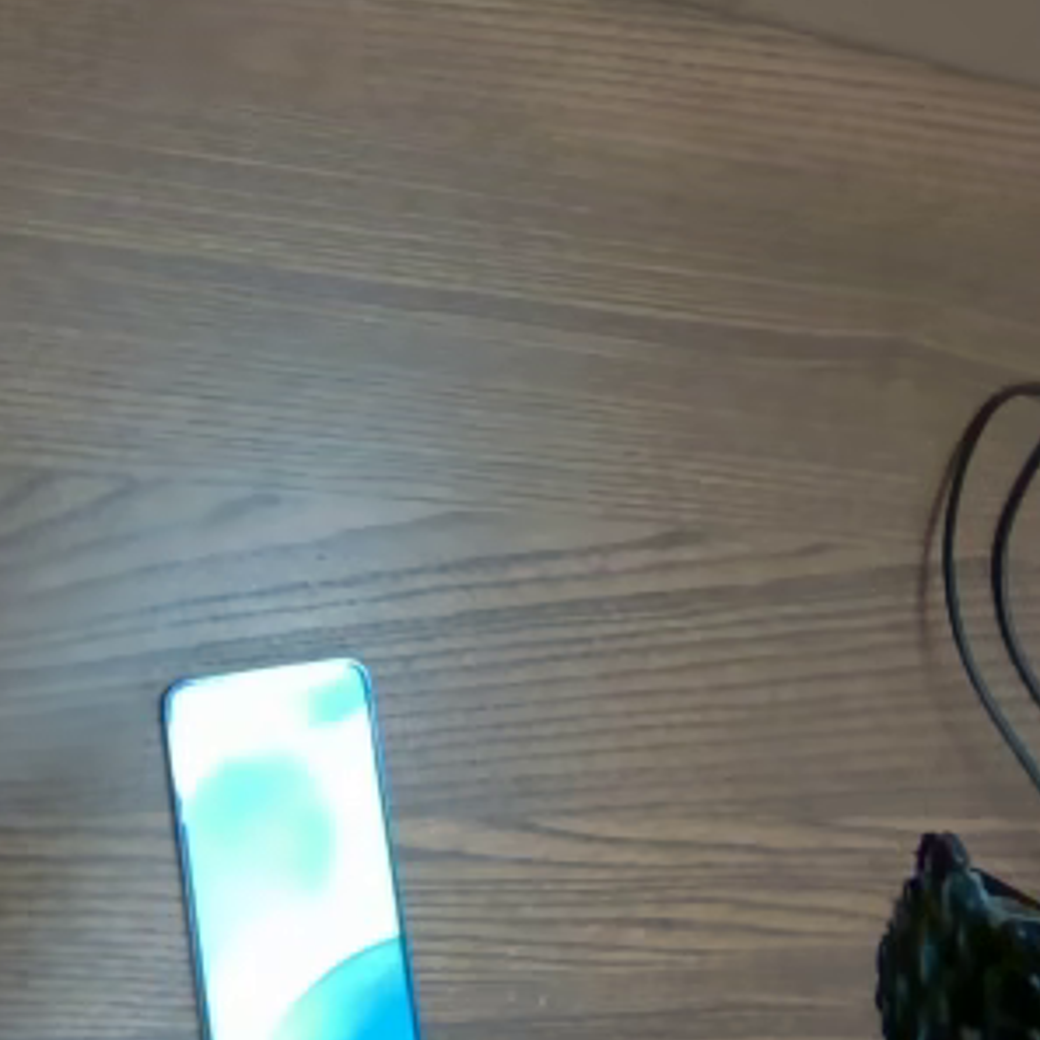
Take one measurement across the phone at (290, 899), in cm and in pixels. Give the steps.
Real span ≈ 7.4 cm
Endpoints: (189, 914), (393, 885)
Span in the image = √((393 - 189)² + (914 - 885)²) = 206 px
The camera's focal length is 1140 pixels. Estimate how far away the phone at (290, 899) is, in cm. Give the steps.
Distance = focal length · real span / span in the image = 1140 · 7.4 / 206 = 41.0 cm
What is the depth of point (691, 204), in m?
0.523
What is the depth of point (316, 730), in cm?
41.6
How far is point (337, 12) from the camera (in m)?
0.487
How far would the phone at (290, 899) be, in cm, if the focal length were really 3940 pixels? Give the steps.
Distance = focal length · real span / span in the image = 3940 · 7.4 / 206 = 141.5 cm
